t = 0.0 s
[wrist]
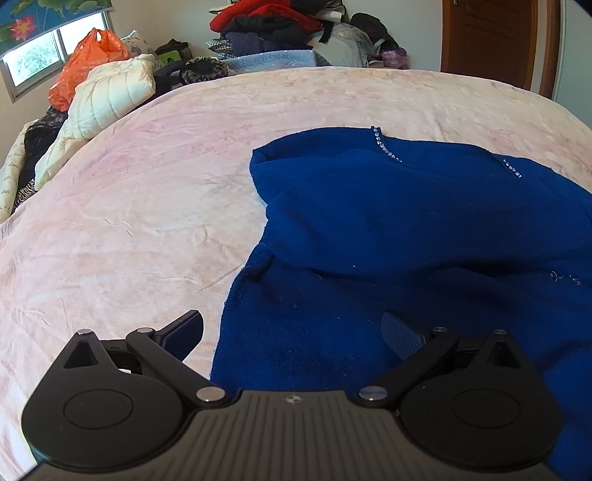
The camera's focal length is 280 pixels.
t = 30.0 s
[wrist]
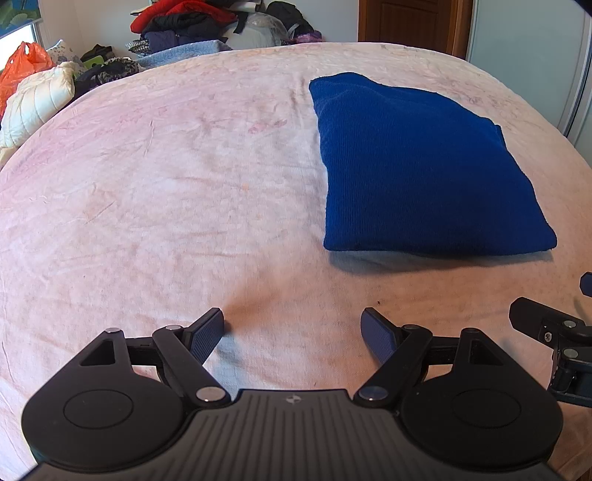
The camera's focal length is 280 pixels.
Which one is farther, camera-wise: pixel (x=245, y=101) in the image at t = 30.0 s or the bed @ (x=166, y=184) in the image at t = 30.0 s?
pixel (x=245, y=101) in the image at t = 30.0 s
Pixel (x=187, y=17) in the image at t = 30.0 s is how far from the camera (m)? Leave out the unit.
1.169
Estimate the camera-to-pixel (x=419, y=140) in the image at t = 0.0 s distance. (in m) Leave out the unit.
0.320
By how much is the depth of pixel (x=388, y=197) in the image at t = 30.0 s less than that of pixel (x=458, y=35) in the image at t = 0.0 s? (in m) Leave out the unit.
1.245
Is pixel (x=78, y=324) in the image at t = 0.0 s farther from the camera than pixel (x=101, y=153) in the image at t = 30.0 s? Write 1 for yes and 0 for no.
0
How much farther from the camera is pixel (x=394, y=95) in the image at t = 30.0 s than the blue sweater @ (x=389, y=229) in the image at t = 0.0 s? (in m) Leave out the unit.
0.085
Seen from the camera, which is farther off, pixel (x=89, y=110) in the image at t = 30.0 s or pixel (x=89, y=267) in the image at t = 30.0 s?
pixel (x=89, y=110) in the image at t = 30.0 s
